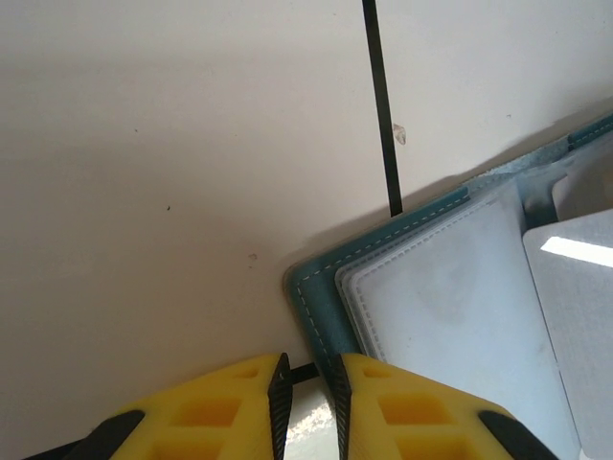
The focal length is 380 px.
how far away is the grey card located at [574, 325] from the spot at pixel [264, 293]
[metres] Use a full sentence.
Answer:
The estimated distance from the grey card located at [574, 325] to the spot at pixel [264, 293] is 0.096 m.
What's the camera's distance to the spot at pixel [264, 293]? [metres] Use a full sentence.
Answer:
The range from the camera to the spot at pixel [264, 293] is 0.090 m.
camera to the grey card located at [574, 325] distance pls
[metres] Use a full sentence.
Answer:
The depth of the grey card located at [574, 325] is 0.114 m.
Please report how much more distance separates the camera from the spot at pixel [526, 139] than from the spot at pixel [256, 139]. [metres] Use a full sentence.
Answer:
The front-to-back separation from the spot at pixel [256, 139] back to the spot at pixel [526, 139] is 0.031 m.
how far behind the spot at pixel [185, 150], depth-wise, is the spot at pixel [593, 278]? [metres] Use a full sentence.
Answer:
Measured from the camera, the spot at pixel [593, 278] sits behind the spot at pixel [185, 150] by 0.024 m.
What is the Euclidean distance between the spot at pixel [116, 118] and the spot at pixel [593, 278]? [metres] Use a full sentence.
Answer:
The direct distance between the spot at pixel [116, 118] and the spot at pixel [593, 278] works out to 0.129 m.
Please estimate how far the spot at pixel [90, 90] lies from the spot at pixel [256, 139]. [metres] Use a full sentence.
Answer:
The spot at pixel [90, 90] and the spot at pixel [256, 139] are 0.035 m apart.
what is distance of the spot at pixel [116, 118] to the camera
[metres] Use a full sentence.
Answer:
The spot at pixel [116, 118] sits 0.077 m from the camera.
